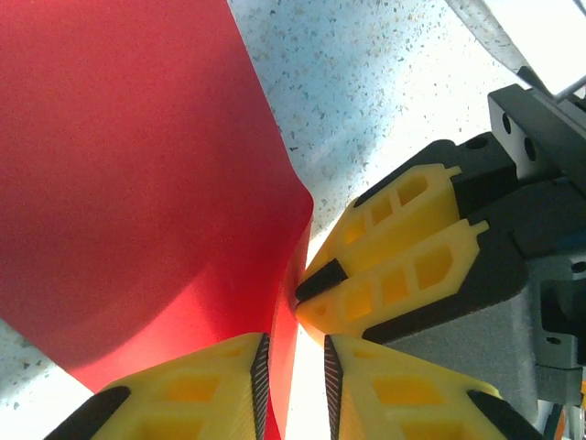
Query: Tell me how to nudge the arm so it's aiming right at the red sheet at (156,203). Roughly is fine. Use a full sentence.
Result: The gripper is lined up with the red sheet at (156,203) once it moves 4 cm to the left and 3 cm up.
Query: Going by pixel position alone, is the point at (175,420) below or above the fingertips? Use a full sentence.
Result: In the photo, the point at (175,420) is below the fingertips.
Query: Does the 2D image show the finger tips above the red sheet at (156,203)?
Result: No.
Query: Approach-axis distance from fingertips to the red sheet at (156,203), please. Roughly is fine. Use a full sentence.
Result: The remaining forward travel before the fingers are even with the red sheet at (156,203) is 3 cm.
